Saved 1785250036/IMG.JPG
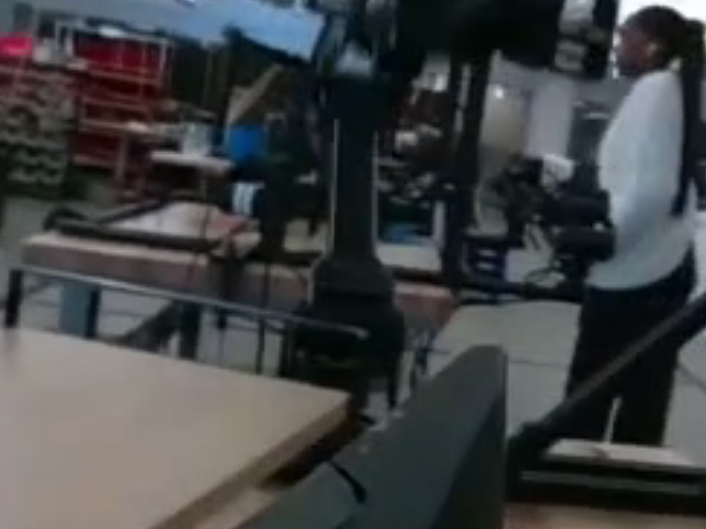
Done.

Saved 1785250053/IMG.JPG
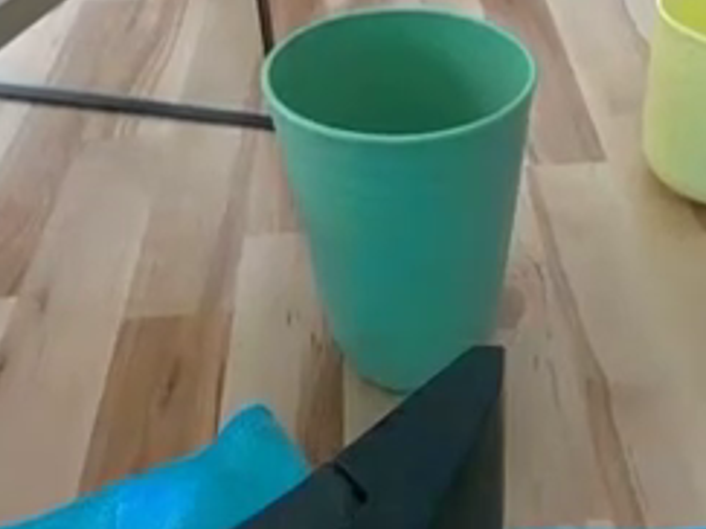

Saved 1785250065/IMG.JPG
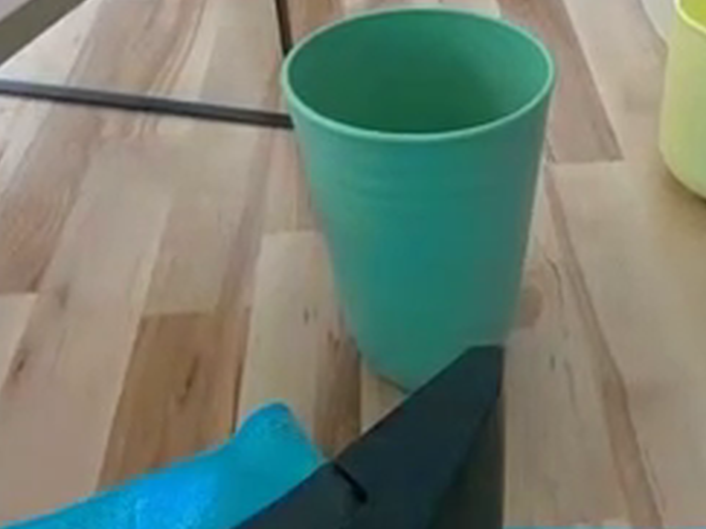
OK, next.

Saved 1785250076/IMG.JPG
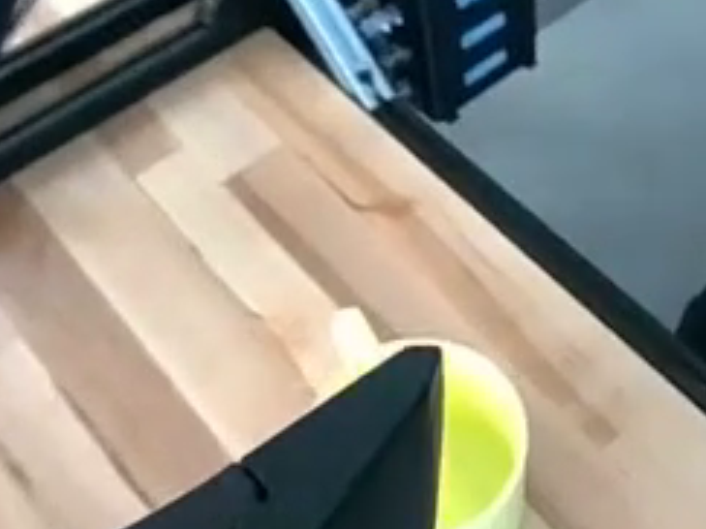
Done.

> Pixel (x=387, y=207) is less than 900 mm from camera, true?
yes
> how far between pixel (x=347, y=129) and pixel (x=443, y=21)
approximately 189 mm
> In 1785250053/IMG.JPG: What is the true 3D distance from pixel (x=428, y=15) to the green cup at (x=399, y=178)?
approximately 80 mm
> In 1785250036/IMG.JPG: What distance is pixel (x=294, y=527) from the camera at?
approximately 67 mm
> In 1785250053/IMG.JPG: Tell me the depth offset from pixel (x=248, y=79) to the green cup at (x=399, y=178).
approximately -275 mm
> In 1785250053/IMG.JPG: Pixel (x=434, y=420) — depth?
approximately 84 mm
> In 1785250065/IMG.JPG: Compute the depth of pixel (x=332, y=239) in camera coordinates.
approximately 316 mm
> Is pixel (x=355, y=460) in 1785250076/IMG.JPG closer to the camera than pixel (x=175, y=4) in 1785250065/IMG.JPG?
yes
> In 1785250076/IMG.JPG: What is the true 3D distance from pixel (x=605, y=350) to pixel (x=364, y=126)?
approximately 207 mm
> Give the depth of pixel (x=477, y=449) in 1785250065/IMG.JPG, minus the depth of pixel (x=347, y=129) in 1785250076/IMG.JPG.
-499 mm
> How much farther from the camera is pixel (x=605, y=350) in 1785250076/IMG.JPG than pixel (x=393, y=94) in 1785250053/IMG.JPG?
127 mm
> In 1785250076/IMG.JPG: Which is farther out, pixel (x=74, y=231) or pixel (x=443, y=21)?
pixel (x=443, y=21)
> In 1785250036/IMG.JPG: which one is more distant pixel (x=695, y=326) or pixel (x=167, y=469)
pixel (x=695, y=326)
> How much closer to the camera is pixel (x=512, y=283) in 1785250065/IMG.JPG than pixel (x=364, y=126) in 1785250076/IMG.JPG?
255 mm
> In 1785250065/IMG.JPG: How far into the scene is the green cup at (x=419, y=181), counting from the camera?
approximately 274 mm
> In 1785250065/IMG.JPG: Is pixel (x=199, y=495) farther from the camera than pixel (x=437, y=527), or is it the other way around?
pixel (x=199, y=495)
